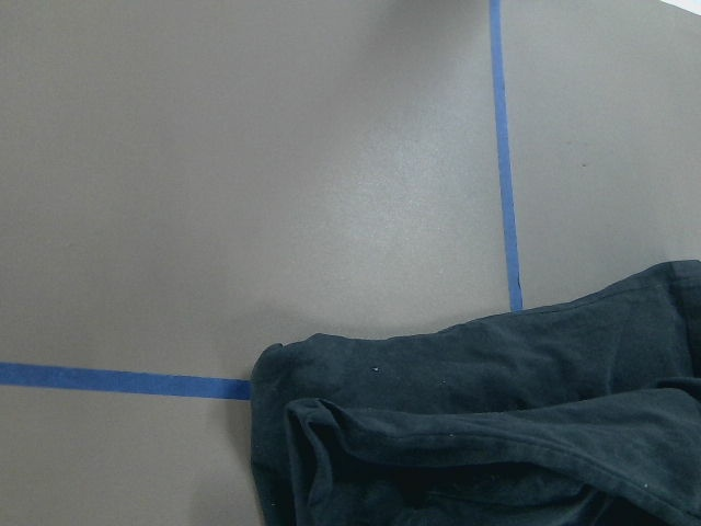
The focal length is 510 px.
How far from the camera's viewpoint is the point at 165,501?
23.7 cm

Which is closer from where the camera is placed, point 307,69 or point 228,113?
point 228,113

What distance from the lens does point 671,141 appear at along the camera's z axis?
1.436 feet

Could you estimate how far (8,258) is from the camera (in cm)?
24.6

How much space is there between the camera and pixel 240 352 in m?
0.268

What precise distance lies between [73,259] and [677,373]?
38.3 cm

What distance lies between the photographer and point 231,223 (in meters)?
0.288

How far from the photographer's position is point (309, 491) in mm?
241

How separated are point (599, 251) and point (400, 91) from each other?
0.186m

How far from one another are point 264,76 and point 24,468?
25.0 centimetres

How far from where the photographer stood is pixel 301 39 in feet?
1.124

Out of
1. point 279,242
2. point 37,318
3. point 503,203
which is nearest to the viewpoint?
point 37,318

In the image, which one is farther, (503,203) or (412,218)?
(503,203)

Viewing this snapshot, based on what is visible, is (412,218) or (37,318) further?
(412,218)

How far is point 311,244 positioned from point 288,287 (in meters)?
0.030

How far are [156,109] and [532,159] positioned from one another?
10.28 inches

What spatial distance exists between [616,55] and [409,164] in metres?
0.254

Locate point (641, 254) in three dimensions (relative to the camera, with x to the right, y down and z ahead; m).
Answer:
(0.220, -0.008, 0.386)

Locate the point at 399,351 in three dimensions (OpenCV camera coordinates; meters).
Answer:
(0.027, 0.048, 0.288)

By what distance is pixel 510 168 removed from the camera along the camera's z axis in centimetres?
36.8

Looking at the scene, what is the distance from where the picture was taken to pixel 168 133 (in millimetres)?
292

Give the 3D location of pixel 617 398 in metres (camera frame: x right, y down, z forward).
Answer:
(0.161, 0.080, 0.307)

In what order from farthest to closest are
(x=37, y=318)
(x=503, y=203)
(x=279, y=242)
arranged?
(x=503, y=203)
(x=279, y=242)
(x=37, y=318)
